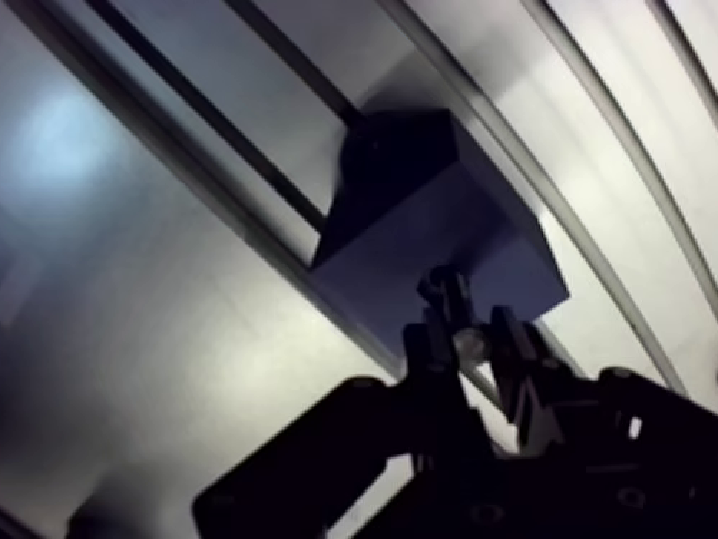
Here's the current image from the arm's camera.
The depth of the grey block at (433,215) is 0.20 meters.
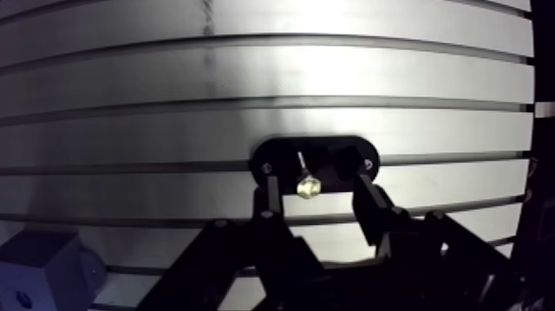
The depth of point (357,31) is 0.25 meters.
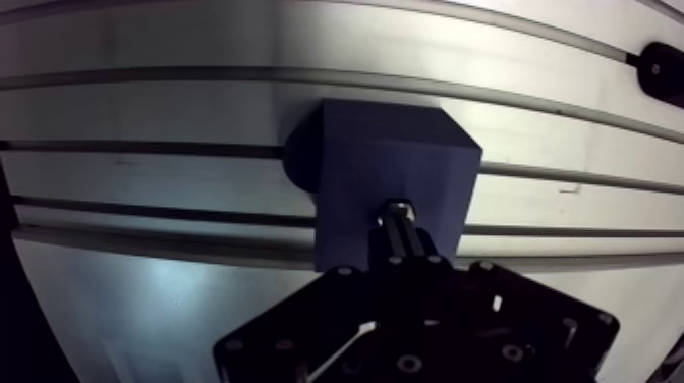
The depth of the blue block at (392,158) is 0.17 meters.
